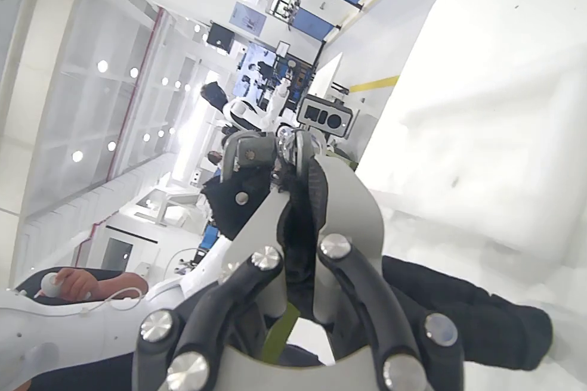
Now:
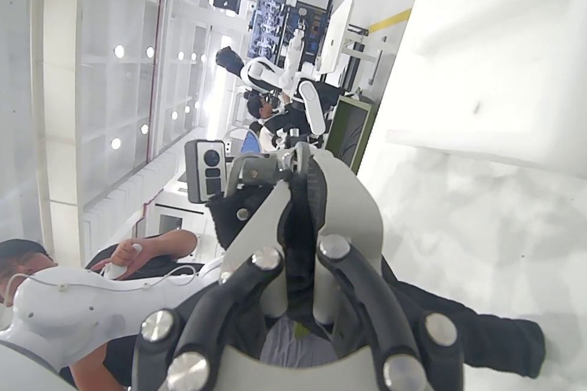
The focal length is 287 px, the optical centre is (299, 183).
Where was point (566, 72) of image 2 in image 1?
[545, 165]
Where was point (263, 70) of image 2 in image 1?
[246, 109]
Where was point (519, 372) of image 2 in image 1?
moved
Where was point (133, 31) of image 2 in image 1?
[121, 50]
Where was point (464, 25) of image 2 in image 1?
[447, 106]
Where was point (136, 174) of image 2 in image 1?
[92, 192]
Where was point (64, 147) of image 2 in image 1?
[20, 151]
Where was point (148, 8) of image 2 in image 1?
[141, 32]
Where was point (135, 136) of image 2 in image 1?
[100, 152]
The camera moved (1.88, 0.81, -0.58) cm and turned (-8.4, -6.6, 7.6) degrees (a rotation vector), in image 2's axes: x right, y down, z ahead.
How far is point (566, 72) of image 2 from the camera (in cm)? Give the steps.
Same point in image 1: (545, 165)
Lens distortion: too large to triangulate
Depth ≈ 17.9 cm
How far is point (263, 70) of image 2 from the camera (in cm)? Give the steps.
Same point in image 1: (246, 109)
Lens distortion: small
Corrected for the turn = (246, 109) rotated by (8.4, 6.6, -7.6) degrees = (265, 70)
Disparity in x = 265 − 263 = 2 px, too small to triangulate
Depth ≈ 215.5 cm
